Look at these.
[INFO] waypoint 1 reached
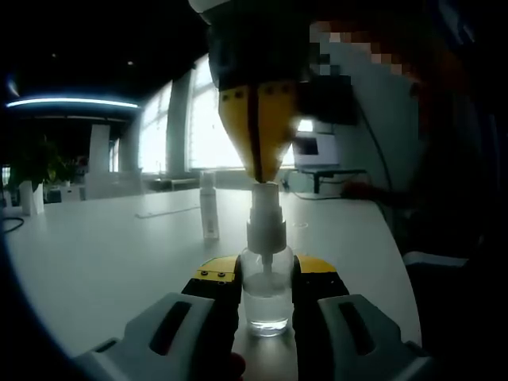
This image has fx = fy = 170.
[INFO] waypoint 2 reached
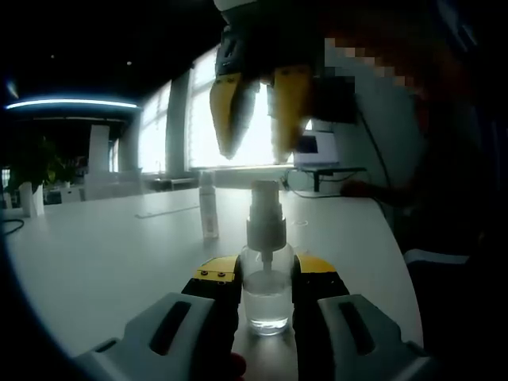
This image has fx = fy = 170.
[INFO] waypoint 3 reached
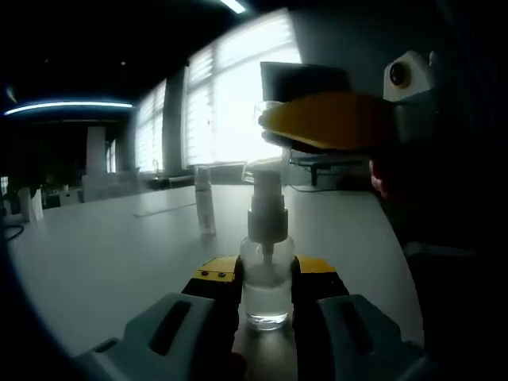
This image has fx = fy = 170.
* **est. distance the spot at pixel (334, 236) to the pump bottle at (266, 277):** 20 cm
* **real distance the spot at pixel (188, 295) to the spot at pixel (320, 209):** 39 cm
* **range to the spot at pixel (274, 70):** 88 cm
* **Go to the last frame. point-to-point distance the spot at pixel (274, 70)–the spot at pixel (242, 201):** 83 cm
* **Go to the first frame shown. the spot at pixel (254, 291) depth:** 8 cm
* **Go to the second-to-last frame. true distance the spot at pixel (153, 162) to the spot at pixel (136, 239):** 314 cm
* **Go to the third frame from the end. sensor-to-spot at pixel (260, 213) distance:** 8 cm
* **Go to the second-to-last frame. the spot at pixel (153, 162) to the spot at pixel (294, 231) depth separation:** 247 cm
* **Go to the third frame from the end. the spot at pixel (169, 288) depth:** 14 cm
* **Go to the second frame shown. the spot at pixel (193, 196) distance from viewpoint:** 83 cm
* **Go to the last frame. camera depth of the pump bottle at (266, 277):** 8 cm
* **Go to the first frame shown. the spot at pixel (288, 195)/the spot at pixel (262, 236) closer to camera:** the spot at pixel (262, 236)
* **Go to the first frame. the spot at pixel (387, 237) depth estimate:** 22 cm
